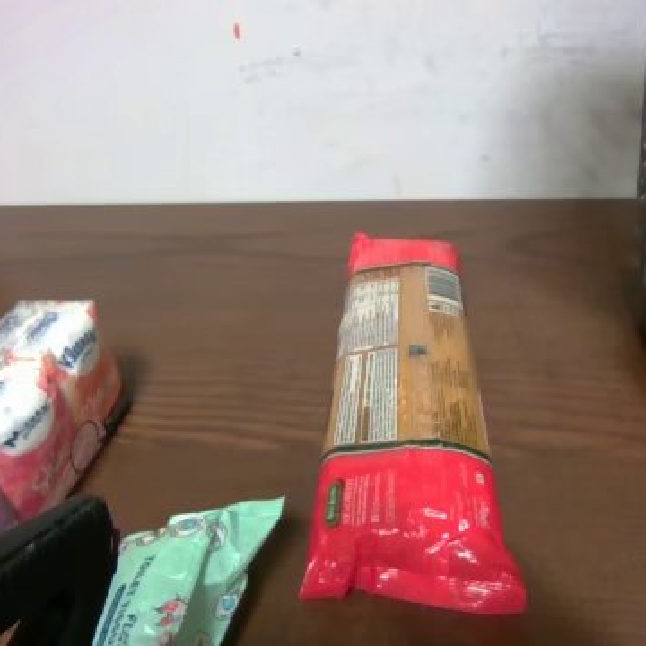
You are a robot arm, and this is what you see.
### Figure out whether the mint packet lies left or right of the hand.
left

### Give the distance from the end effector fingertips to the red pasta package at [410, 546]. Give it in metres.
0.160

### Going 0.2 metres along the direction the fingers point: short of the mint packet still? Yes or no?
no

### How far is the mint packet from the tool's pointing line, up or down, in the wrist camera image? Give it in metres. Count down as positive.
+0.105

